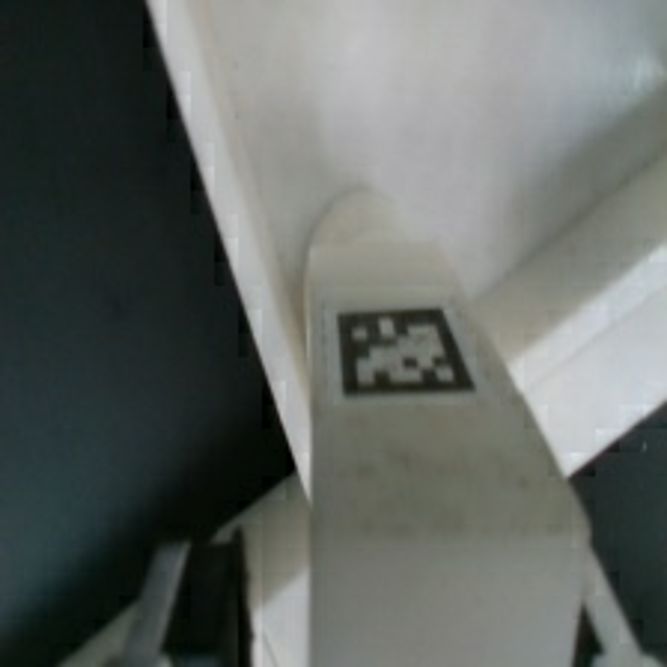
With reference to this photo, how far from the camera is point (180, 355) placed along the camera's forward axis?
0.469 feet

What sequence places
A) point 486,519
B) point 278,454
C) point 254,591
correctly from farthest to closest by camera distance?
point 278,454
point 254,591
point 486,519

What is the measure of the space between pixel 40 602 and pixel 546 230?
0.582 feet

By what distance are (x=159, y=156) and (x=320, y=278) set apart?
2.20 inches

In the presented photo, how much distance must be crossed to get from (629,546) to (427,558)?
15.9 cm

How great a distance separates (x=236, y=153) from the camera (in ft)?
0.382

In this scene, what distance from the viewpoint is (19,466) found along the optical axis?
14.5 cm

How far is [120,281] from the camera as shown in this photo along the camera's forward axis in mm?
136

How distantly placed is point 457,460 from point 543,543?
0.013 meters

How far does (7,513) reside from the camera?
148 millimetres

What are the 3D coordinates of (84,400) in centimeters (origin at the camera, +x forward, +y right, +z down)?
(14.3, -7.7, 1.2)

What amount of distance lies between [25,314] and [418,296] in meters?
0.112

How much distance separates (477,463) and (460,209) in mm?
84

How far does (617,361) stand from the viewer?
0.129 meters

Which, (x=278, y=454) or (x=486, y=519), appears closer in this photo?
(x=486, y=519)

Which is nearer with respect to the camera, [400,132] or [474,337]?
[474,337]

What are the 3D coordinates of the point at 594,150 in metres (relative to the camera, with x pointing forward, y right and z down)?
(0.143, 0.078, -0.030)

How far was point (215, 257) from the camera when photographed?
138 mm

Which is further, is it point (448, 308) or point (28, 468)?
point (28, 468)

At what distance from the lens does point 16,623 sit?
0.513 ft

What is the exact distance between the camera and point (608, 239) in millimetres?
135

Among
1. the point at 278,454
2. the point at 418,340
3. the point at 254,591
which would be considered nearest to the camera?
the point at 418,340

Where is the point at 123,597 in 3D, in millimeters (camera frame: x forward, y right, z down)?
(158, -72, 51)
